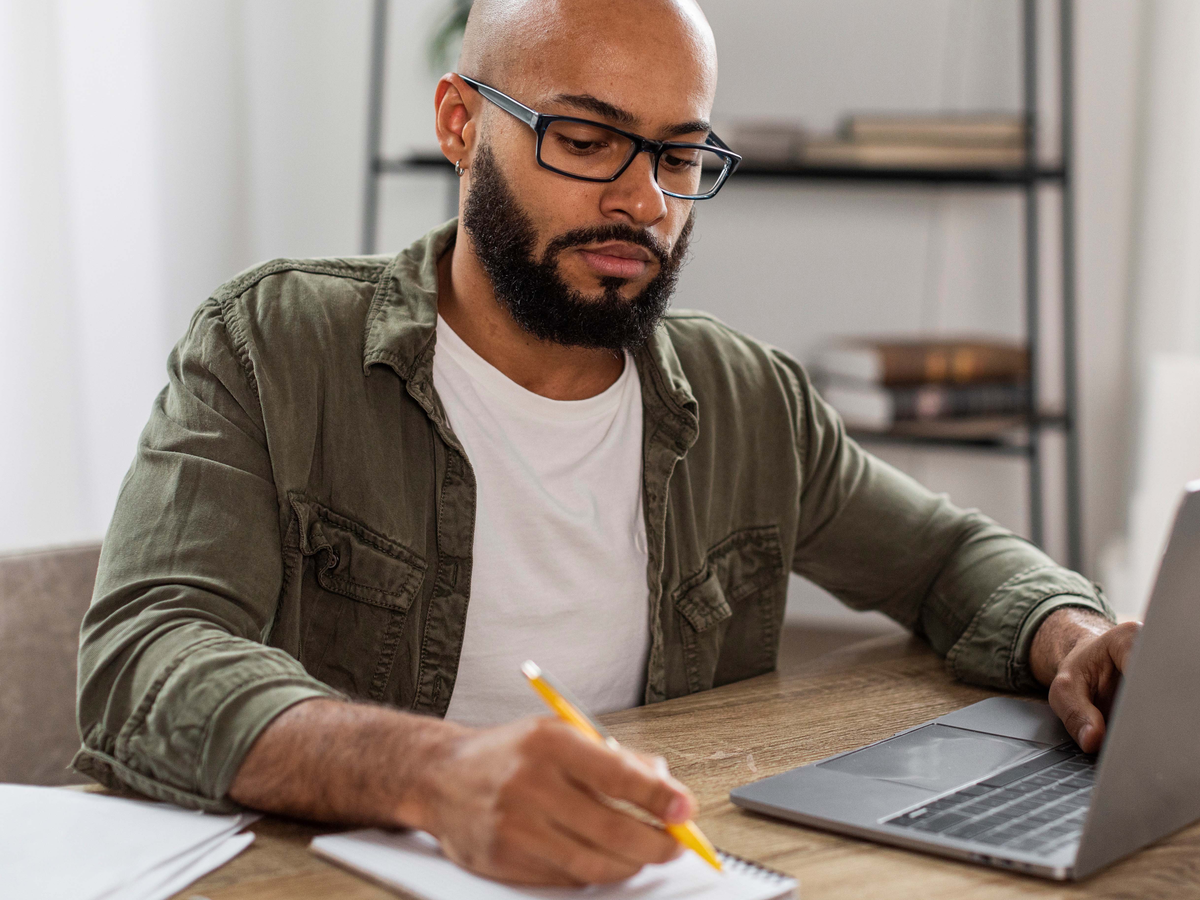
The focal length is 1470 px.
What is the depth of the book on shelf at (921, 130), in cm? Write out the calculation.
Endpoints: (839, 130), (1024, 130)
Real size: about 34.6 cm
Size in pixels = 1024 - 839 = 185 px
Depth = focal length * real size / size in pixels = 1470 * 34.6 / 185 = 274.9 cm
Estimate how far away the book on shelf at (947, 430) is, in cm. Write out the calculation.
Endpoints: (847, 429), (1023, 429)
Real size: about 32.9 cm
Size in pixels = 1023 - 847 = 176 px
Depth = focal length * real size / size in pixels = 1470 * 32.9 / 176 = 274.8 cm
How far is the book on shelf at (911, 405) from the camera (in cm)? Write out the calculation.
Endpoints: (822, 395), (1027, 402)
Real size: about 38.8 cm
Size in pixels = sqrt((1027 - 822)^2 + (402 - 395)^2) = 205 px
Depth = focal length * real size / size in pixels = 1470 * 38.8 / 205 = 278.2 cm
